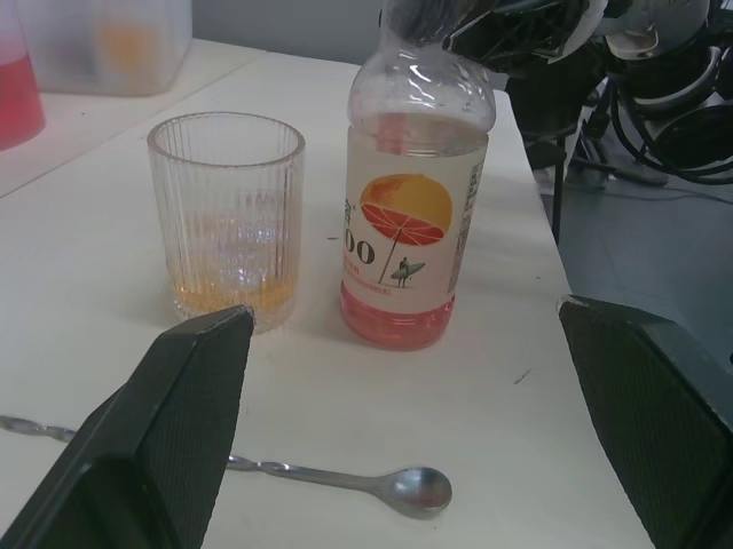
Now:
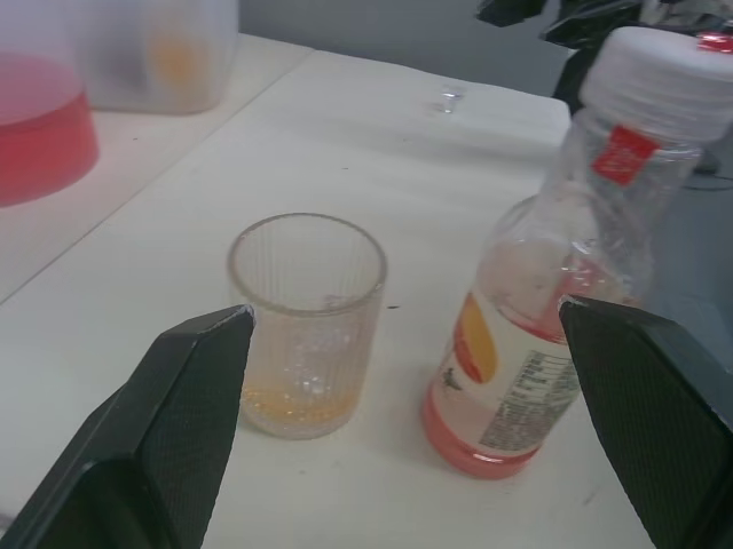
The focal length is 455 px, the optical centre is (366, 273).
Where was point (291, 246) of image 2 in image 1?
[215, 141]
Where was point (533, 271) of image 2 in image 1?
[418, 112]
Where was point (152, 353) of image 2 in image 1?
on the gripper
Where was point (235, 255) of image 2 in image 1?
[157, 134]
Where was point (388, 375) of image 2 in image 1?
[321, 285]
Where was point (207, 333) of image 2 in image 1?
on the gripper
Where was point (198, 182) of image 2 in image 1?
[145, 147]
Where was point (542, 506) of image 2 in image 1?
[465, 378]
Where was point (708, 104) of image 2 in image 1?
out of view
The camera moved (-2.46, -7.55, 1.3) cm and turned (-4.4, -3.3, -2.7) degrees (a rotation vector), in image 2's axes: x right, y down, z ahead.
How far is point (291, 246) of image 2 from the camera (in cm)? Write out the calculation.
Match in image 1: (215, 141)
Lens distortion: small
Without the rotation = (215, 141) rotated by (4.4, 3.3, 2.7) degrees = (247, 98)
Disparity in y = 98 - 246 = -148 px
Pixels from centre = 98 - 273 = -175 px
Depth = (focal length * move down - pixels from centre * move ahead) / disparity = (455 * (-7.55) - (-175) * 1.3) / (-148) = (-3435.25 - (-227.5)) / (-148) = -3207.75 / (-148) = 21.7 cm
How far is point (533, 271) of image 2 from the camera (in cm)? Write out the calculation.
Match in image 1: (418, 112)
Lens distortion: small
Without the rotation = (418, 112) rotated by (4.4, 3.3, 2.7) degrees = (456, 73)
Disparity in y = 73 - 271 = -198 px
Pixels from centre = 73 - 273 = -200 px
Depth = (focal length * move down - pixels from centre * move ahead) / disparity = (455 * (-7.55) - (-200) * 1.3) / (-198) = (-3435.25 - (-260)) / (-198) = -3175.25 / (-198) = 16.0 cm
